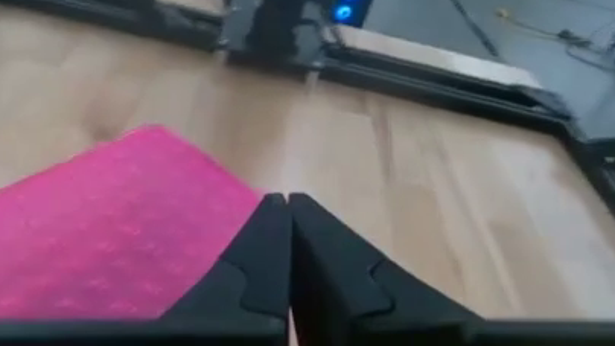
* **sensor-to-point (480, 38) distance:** 3.382 metres
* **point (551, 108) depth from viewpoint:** 0.654 metres
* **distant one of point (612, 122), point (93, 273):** point (612, 122)
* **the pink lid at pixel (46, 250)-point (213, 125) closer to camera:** the pink lid at pixel (46, 250)
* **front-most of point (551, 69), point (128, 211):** point (128, 211)
